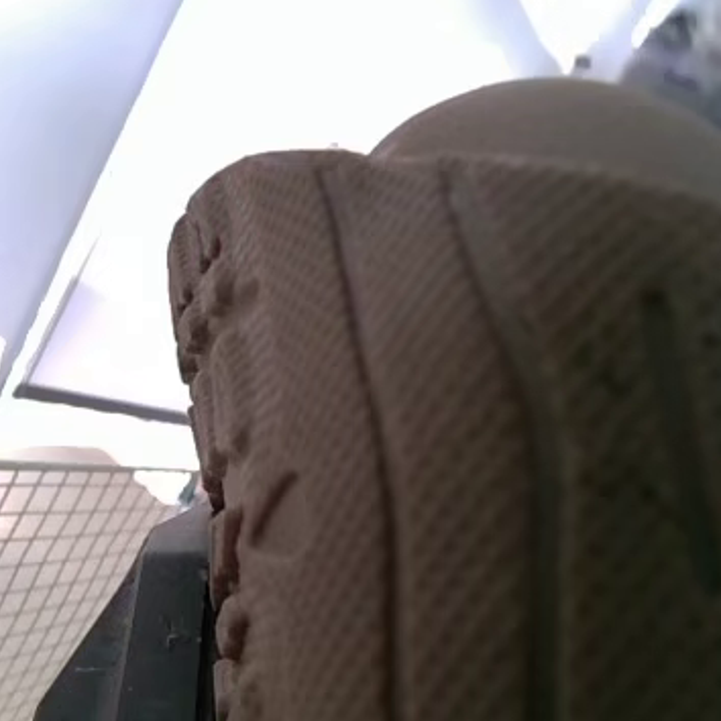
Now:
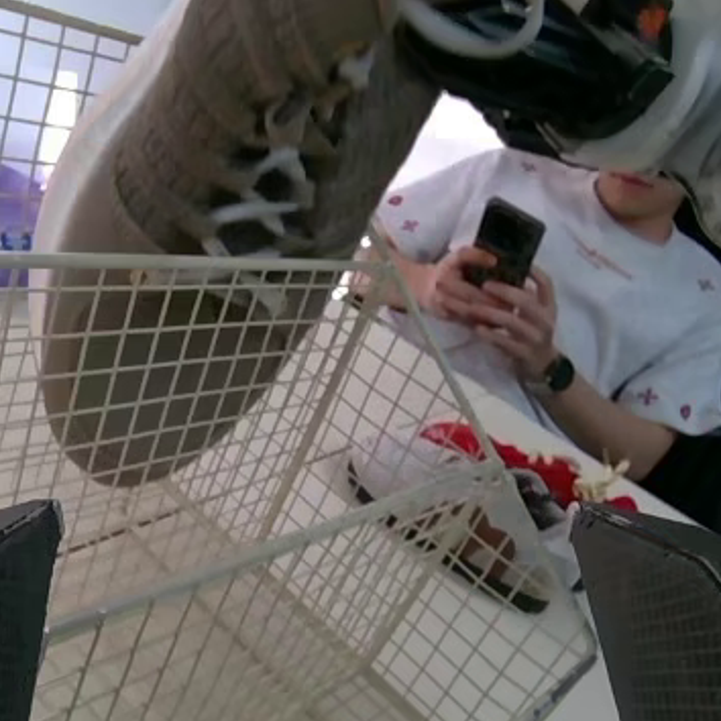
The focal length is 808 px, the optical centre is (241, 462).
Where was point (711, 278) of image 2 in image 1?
hidden
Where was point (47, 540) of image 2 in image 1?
on the gripper
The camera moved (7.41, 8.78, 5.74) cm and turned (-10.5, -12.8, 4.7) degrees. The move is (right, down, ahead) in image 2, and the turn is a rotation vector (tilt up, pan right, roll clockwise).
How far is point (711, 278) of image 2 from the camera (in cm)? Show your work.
Match in image 1: hidden, so can't triangulate
Estimated depth ≈ 108.4 cm
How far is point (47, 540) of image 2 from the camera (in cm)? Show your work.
Match in image 1: it moves with the camera, so can't triangulate
Estimated depth ≈ 9.6 cm
